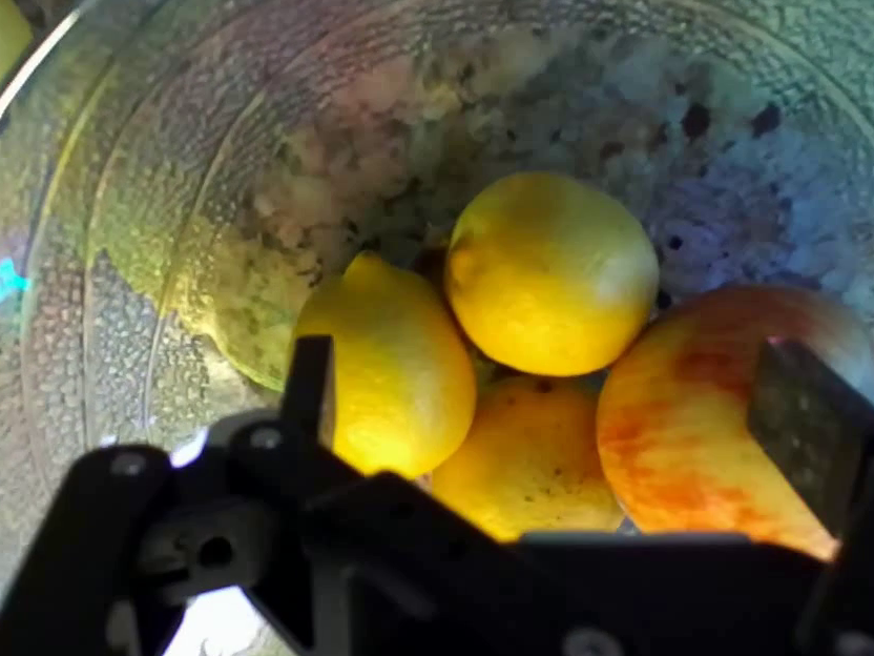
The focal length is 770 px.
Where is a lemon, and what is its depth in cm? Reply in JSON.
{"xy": [549, 265], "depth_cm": 20.2}
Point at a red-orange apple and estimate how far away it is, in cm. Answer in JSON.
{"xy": [694, 477], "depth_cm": 18.8}
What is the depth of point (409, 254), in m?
0.257
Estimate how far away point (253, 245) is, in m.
0.255
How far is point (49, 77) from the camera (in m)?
0.138
